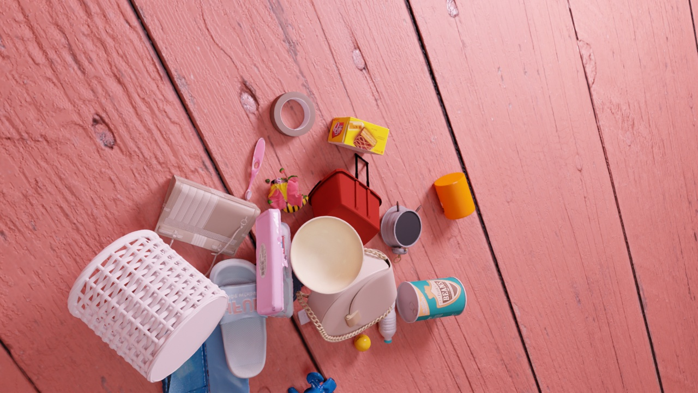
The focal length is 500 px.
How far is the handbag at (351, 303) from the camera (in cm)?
110.8
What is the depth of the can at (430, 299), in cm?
124.7
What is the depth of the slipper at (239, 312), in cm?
97.9
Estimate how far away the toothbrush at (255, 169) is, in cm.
104.9
